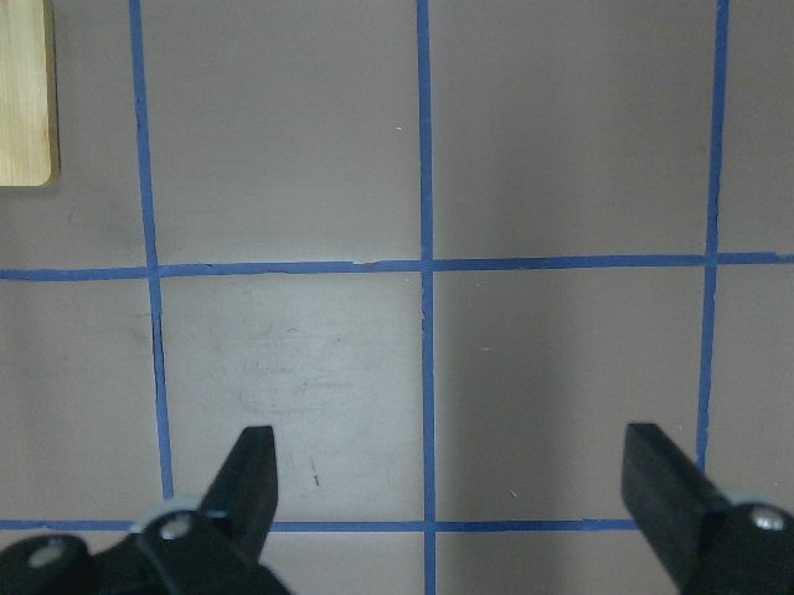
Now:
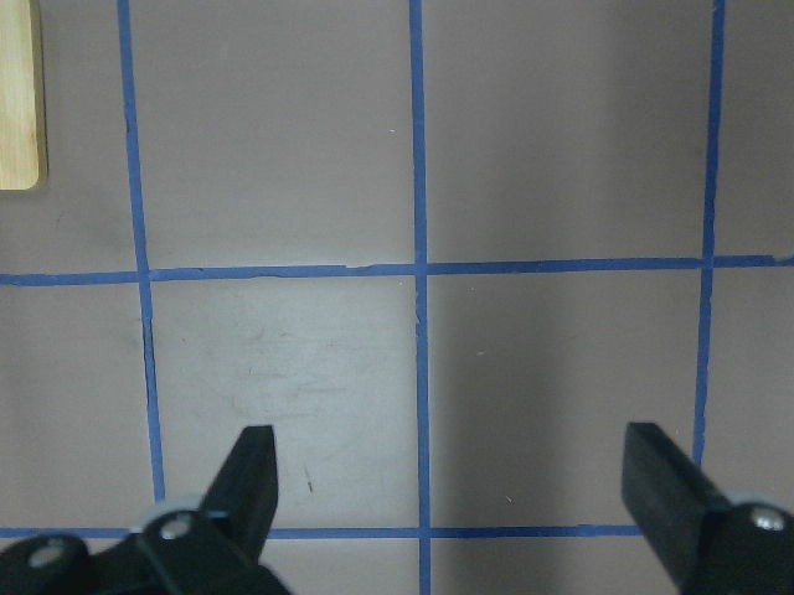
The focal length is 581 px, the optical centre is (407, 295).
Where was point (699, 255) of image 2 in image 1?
[702, 253]
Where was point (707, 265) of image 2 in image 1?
[711, 262]
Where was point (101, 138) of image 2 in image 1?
[111, 135]
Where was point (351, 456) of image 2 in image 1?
[357, 451]
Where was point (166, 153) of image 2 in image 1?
[176, 150]
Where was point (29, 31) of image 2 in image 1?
[41, 30]
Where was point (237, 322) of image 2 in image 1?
[245, 318]
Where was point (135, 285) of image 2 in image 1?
[145, 281]
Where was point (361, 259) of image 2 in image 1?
[368, 256]
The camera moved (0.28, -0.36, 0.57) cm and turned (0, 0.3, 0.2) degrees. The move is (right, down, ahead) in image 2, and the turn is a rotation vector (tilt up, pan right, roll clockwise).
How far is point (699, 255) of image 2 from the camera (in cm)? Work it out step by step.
Match in image 1: (702, 253)
Lens distortion: small
Without the rotation = (702, 253) rotated by (0, -0.3, -0.2) degrees = (698, 252)
Shift in y = 252 − 255 = -3 px, too small to triangulate
Depth by eye ≈ 49.0 cm
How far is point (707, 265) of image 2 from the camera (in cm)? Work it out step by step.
Match in image 1: (711, 262)
Lens distortion: small
Without the rotation = (711, 262) rotated by (0, -0.3, -0.2) degrees = (707, 261)
Shift in y = 261 − 265 = -4 px, too small to triangulate
Depth by eye ≈ 49.1 cm
